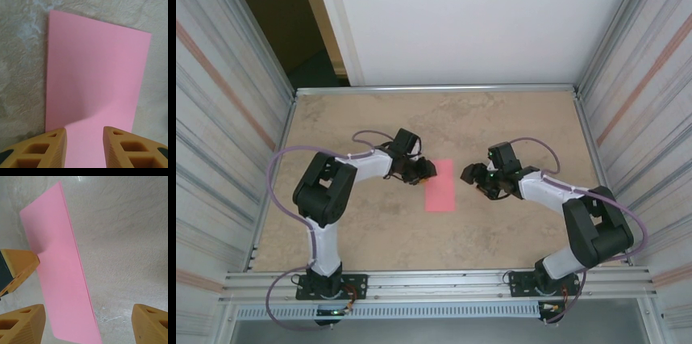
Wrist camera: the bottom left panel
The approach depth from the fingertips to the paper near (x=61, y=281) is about 8.9 cm.
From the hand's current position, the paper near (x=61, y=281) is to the left.
